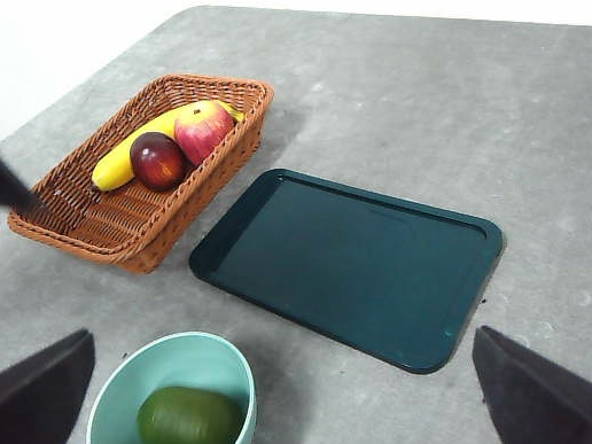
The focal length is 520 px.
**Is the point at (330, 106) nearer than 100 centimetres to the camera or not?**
yes

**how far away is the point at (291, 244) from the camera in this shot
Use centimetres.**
~50.8 centimetres

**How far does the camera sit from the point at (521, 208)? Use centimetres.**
~48.5 centimetres

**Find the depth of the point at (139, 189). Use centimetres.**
~61.2 centimetres

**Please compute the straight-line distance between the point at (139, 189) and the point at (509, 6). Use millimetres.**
~552 millimetres

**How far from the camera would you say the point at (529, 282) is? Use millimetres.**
~429 millimetres

